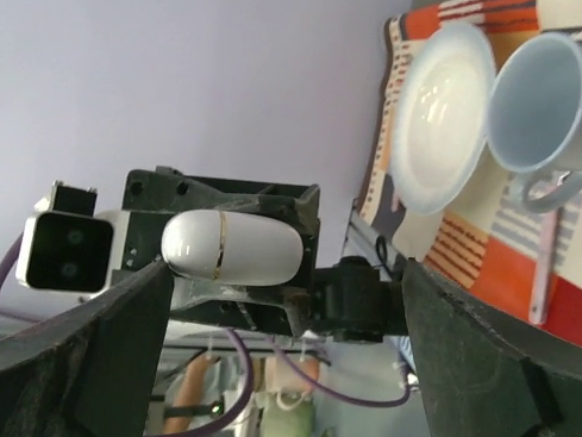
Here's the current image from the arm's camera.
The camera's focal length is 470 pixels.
point (506, 363) camera distance - 8 cm
point (264, 289) distance from lens - 16 cm
point (256, 307) z-depth - 22 cm
